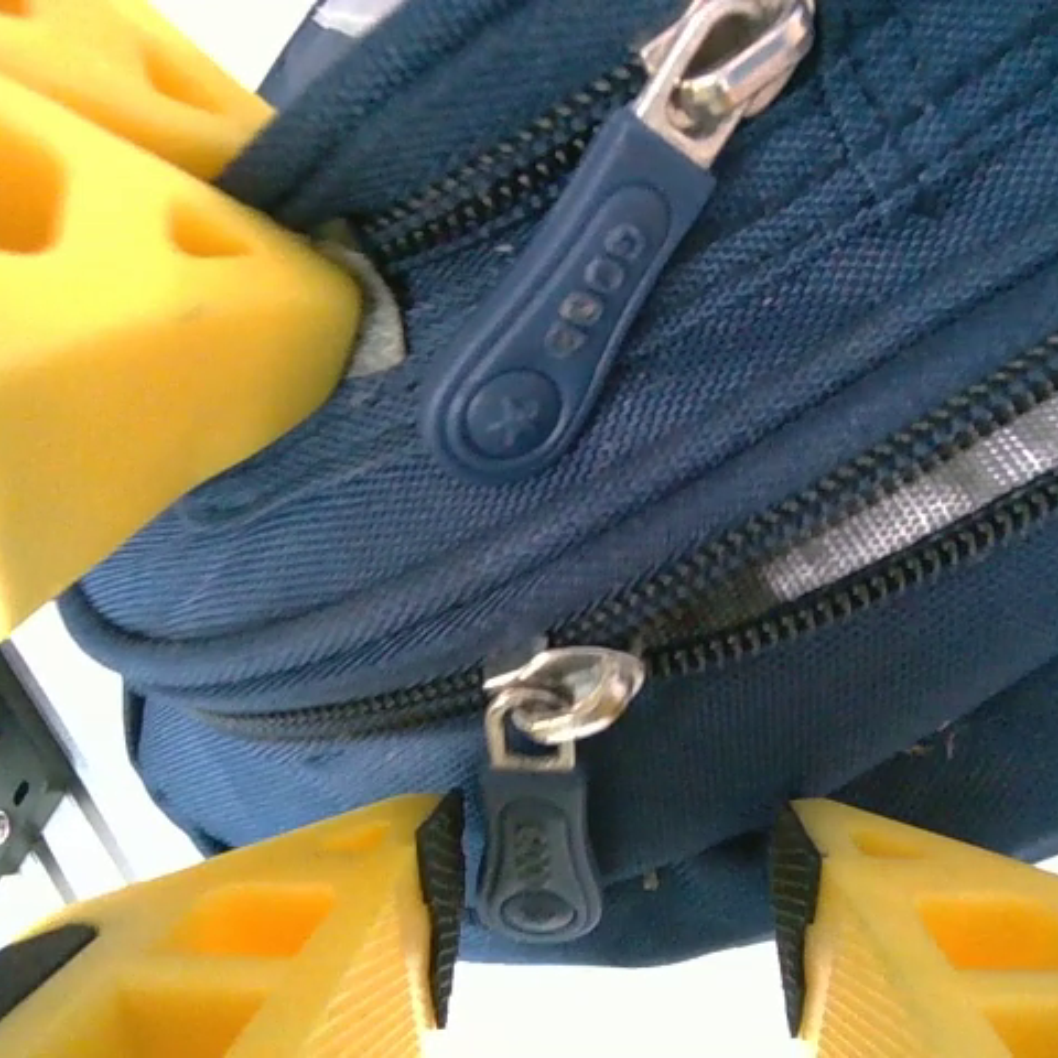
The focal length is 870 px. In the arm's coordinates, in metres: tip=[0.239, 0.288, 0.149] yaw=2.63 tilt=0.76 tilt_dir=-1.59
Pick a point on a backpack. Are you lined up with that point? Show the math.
Backpack: pixel (964, 265)
Spot straight below the gripper: (618, 839)
Gap right in the image ~ 0.039 m
Gap up in the image ~ 0.051 m
Image right, in the arm's axes = (cos(yaw), sin(yaw)) = (cos(2.63), sin(2.63)) = (-0.872, 0.490)
Image up, in the arm's axes = (-sin(yaw), cos(yaw)) = (-0.490, -0.872)
Move = gap right * image right + gap up * image up = 0.039 * (-0.872, 0.490) + 0.051 * (-0.490, -0.872) = (-0.059, -0.025) m
New position = tip + move = (0.239, 0.288) + (-0.059, -0.025) = (0.180, 0.263) m
Distance to move = sqrt((-0.059)**2 + (-0.025)**2) = 0.064 m
Lined up (within 0.02 m)? 0.064 >= 0.02, so no
